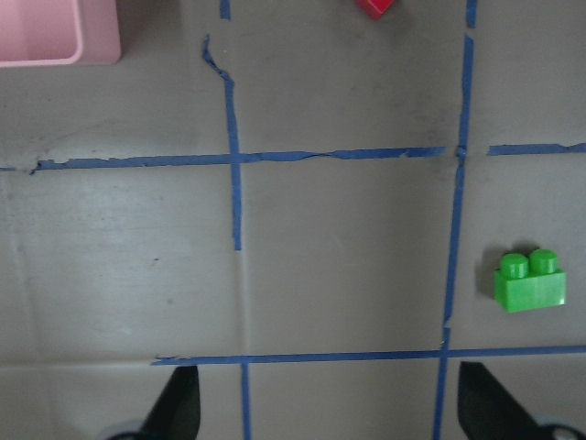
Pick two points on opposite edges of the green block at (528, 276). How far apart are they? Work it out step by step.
Actual size ≈ 5.7 cm
Edge pixels: (526, 257), (533, 308)
Size in the image = sqrt((533 - 526)^2 + (308 - 257)^2) = 51 px
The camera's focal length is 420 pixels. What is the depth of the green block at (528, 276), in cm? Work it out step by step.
Depth = focal length * actual size / size in the image = 420 * 5.7 / 51 = 46.9 cm
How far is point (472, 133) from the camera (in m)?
0.441
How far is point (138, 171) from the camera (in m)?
0.449
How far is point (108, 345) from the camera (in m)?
0.501
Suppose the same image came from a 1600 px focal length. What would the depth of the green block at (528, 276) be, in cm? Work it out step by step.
Depth = focal length * actual size / size in the image = 1600 * 5.7 / 51 = 178.8 cm
